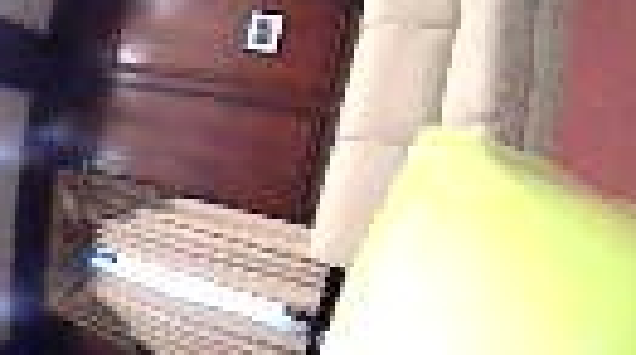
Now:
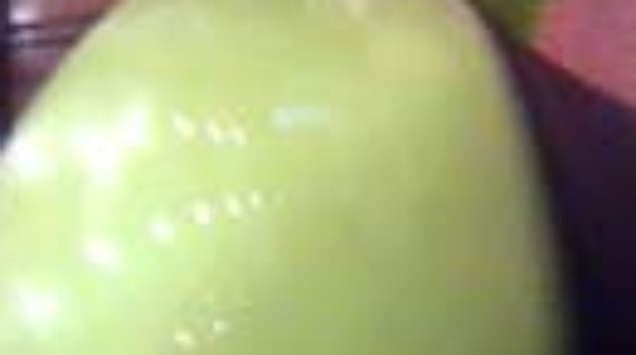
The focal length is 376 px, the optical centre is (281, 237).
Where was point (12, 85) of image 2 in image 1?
[105, 116]
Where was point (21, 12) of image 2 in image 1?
[130, 53]
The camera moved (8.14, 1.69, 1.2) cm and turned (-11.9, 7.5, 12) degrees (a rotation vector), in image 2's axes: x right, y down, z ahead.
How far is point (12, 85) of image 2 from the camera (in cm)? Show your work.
In image 1: (105, 116)
Lens distortion: too large to triangulate
Depth ≈ 287.5 cm
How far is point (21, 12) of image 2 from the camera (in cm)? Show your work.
In image 1: (130, 53)
Lens distortion: too large to triangulate
Depth ≈ 264.3 cm
